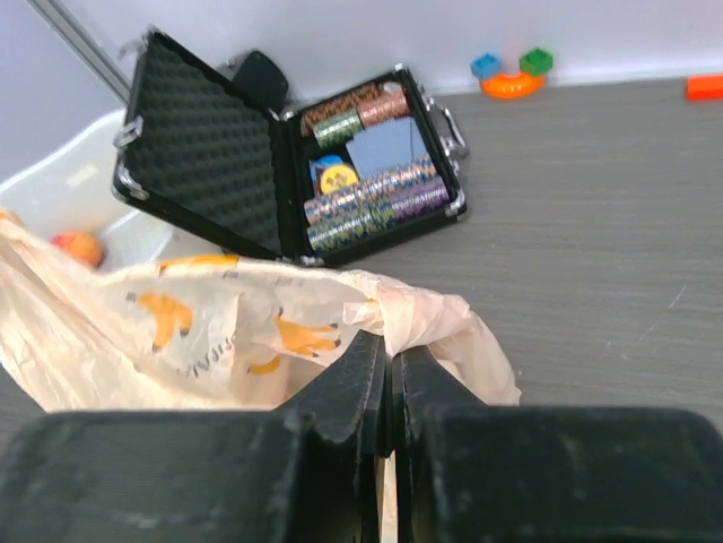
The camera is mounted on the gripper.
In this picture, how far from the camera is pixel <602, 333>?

Roughly 45.0 centimeters from the viewpoint.

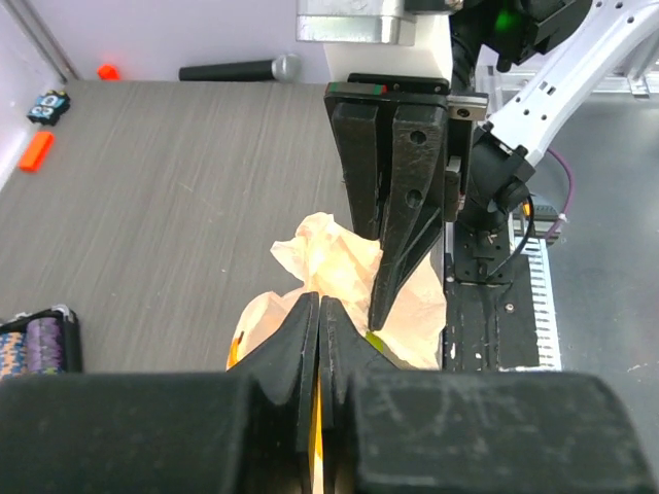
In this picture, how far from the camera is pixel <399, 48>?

Roughly 19.5 centimeters from the viewpoint.

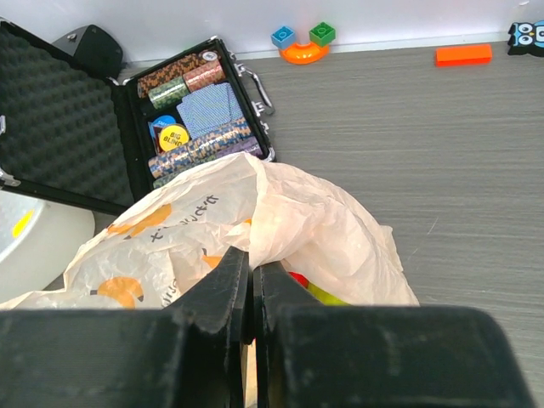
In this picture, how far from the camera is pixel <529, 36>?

Roughly 55.7 centimeters from the viewpoint.

